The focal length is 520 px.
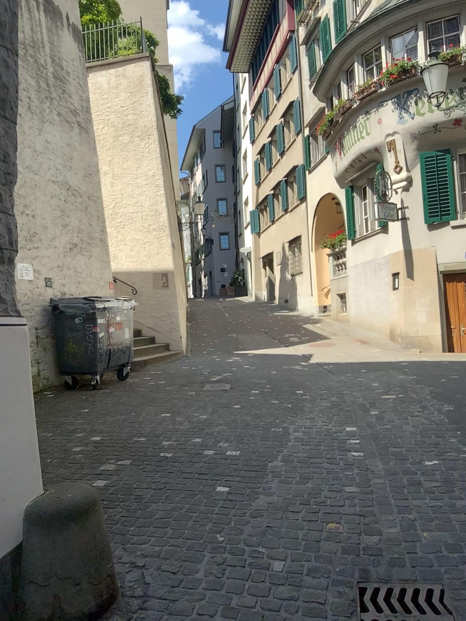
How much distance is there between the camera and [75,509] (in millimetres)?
2113

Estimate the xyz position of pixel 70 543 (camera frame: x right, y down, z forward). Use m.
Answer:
(-0.65, 0.94, 2.07)

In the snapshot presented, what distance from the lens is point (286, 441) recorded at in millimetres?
4477

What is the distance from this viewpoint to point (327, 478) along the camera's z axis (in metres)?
3.56

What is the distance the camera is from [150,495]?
334cm

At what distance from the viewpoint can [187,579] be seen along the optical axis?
92.1 inches

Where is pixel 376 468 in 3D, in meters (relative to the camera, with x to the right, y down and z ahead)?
(1.02, 1.14, 3.71)

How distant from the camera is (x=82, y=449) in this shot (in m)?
4.34

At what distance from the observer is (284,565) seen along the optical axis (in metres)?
2.45

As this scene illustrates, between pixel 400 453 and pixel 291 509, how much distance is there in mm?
1335

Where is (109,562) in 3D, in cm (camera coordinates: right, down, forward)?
(-52, 107, 217)

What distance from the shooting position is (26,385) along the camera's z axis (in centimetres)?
218

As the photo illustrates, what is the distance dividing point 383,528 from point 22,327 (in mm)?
2116

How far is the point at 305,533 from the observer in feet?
9.07

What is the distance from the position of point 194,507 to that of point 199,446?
1.26m
